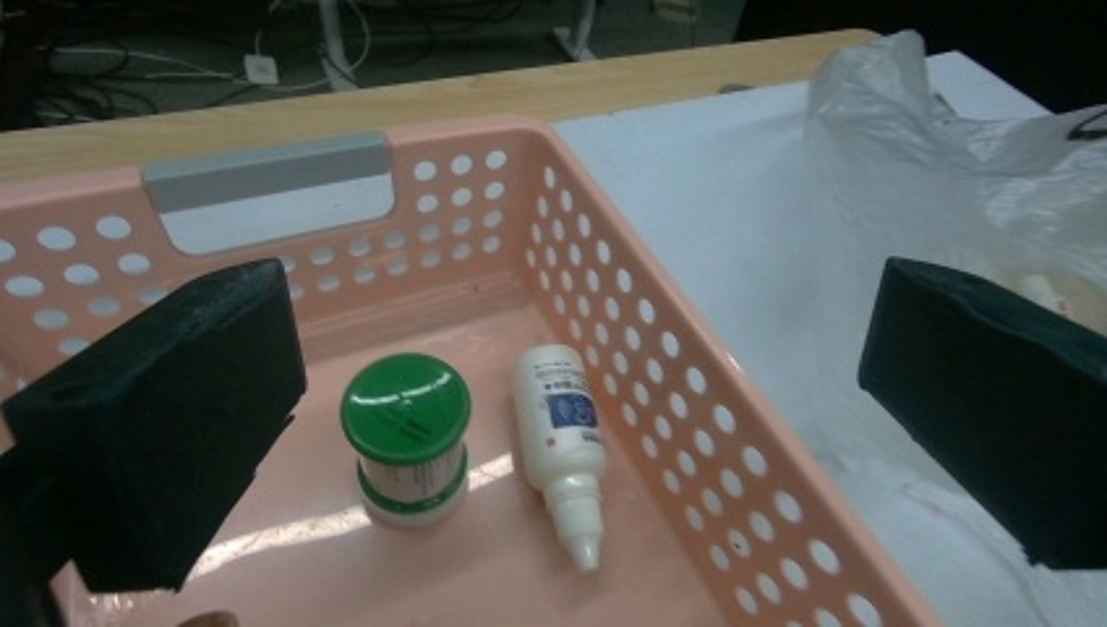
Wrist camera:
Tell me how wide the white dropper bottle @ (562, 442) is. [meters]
Approx. 0.031 meters
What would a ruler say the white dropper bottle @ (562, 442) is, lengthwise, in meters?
Approx. 0.082 meters
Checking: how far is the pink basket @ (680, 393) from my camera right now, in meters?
Approx. 0.190 meters
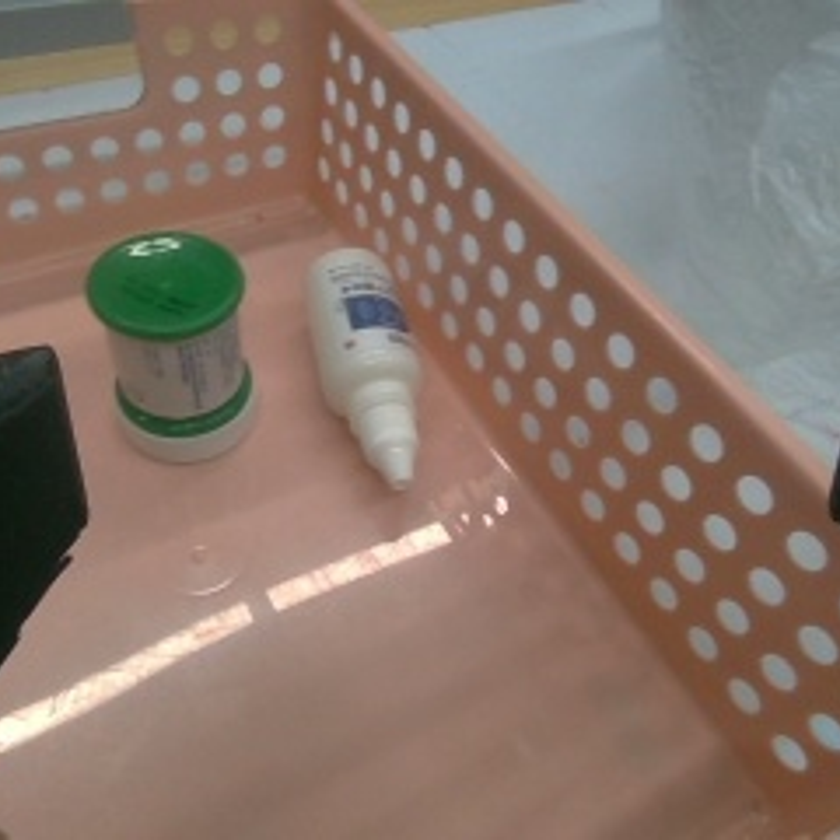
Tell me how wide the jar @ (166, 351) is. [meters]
Approx. 0.031 meters
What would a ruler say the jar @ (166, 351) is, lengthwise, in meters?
Approx. 0.064 meters
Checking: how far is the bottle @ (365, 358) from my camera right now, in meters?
Approx. 0.220 meters
